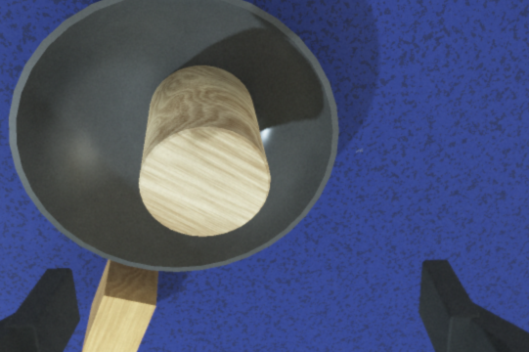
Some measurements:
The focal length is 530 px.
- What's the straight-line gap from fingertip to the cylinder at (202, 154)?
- 67mm
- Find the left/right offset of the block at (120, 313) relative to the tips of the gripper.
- 77mm left
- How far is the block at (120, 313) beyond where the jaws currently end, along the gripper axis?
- 106mm
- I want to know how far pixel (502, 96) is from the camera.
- 310mm
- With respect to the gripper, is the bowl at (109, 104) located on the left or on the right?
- left
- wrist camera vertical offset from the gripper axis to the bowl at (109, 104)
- 29mm up
